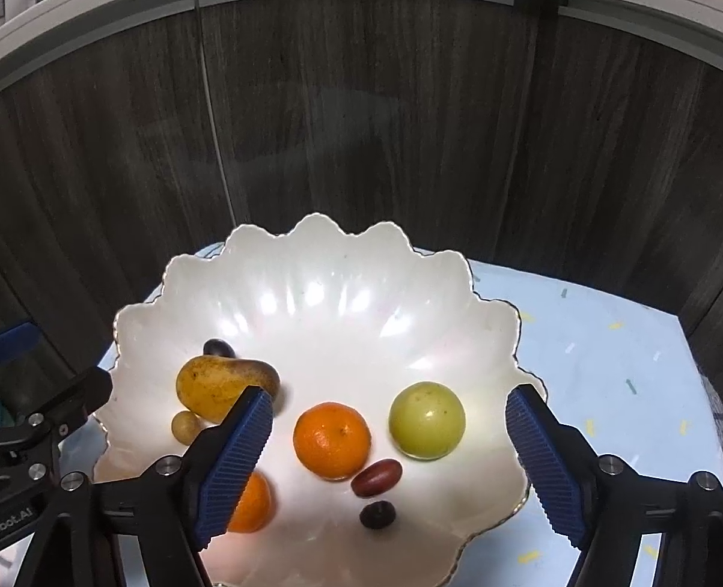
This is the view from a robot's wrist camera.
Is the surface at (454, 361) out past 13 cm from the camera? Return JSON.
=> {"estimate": true}
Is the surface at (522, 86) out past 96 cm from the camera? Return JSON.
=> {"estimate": false}
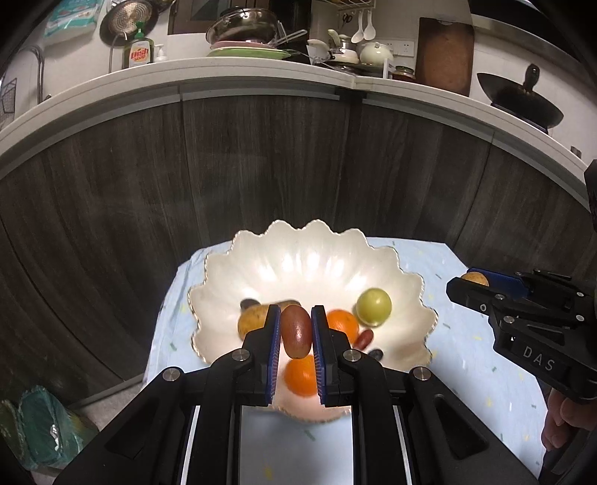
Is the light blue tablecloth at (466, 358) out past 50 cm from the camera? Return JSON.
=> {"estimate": false}
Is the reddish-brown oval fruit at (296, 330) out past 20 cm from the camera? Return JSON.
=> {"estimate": false}
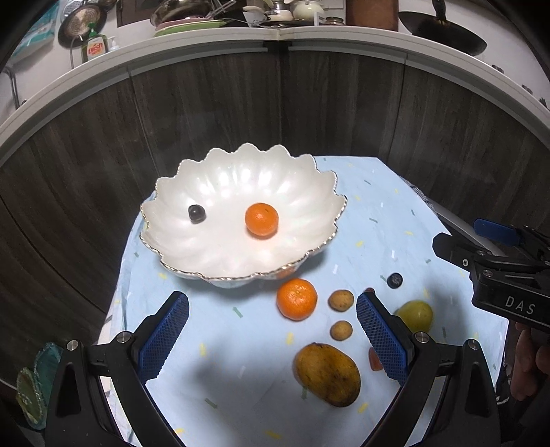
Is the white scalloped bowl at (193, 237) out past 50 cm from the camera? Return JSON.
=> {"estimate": false}
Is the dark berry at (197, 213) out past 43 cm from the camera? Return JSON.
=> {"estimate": false}
